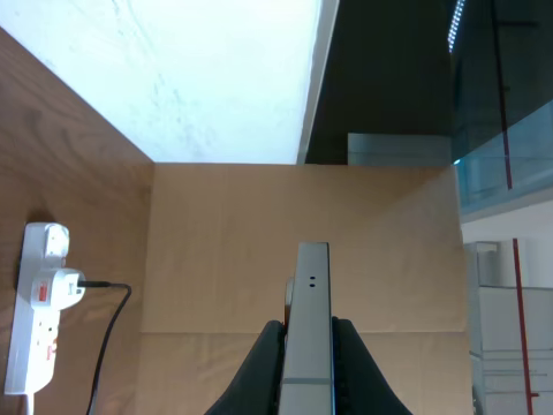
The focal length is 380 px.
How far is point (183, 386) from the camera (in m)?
0.844
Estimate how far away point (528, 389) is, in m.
2.624
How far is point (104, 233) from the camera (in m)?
0.684
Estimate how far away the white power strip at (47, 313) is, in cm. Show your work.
Real span ≈ 20.8 cm
Opposite edges: (37, 391), (59, 224)
Span in pixels = √((59 − 37)² + (391 − 224)²) = 168 px
Distance = focal length × real span ÷ span in pixels = 380 × 20.8 ÷ 168 = 47.0 cm
